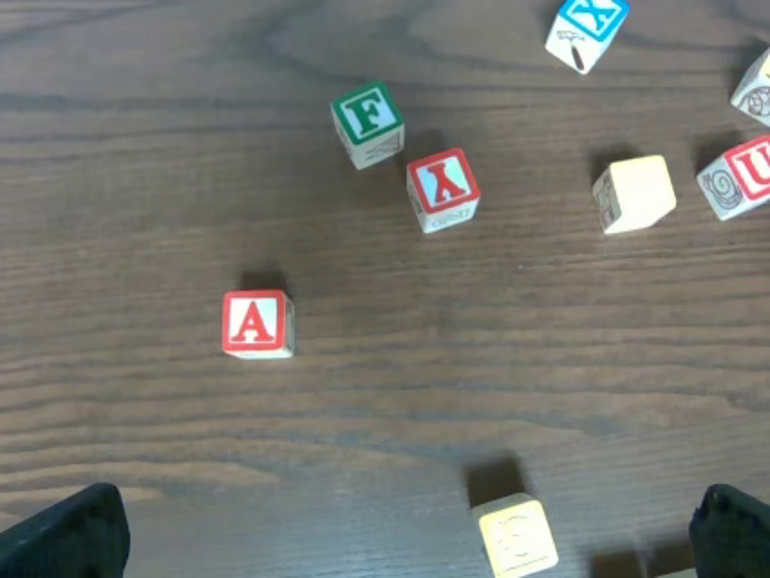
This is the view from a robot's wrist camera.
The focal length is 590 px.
Approaching the yellow-faced cube @ (512, 517) to sweep it over to the green-faced cube @ (367, 114): come at it from the right or left, in camera terms?
Right.
To get farther from the yellow-faced cube @ (512, 517), which way should the gripper slide sideways in the camera's view, right or left?
Left.
From the camera's point of view, which way should the gripper move to reach the red-lettered cube @ (259, 327), right or left?
Left.
Suppose a half-photo thumbnail must exclude the red-lettered cube @ (259, 327). Which half, left or right, should it show?
Right.
